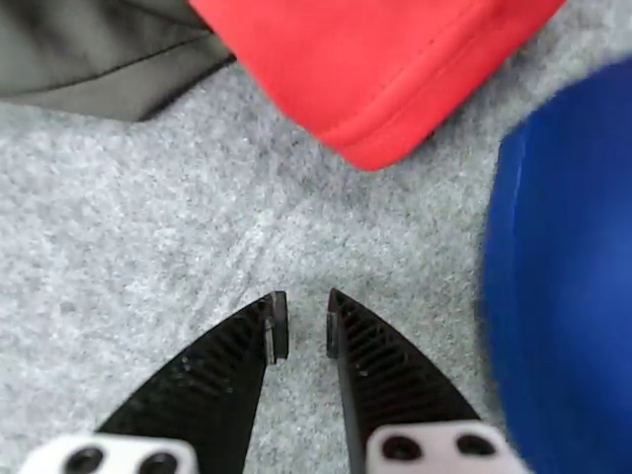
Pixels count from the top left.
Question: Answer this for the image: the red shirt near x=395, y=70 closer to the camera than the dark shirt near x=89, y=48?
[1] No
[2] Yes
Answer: 2

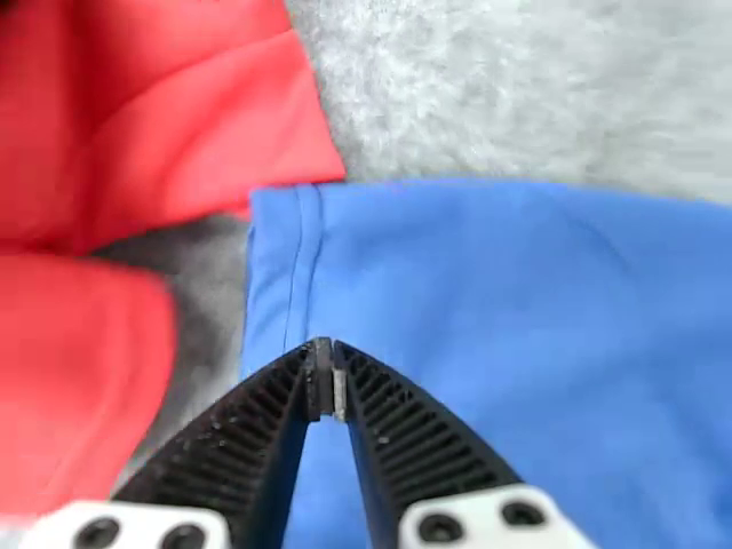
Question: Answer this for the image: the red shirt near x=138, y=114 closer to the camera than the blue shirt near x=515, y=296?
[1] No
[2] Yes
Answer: 2

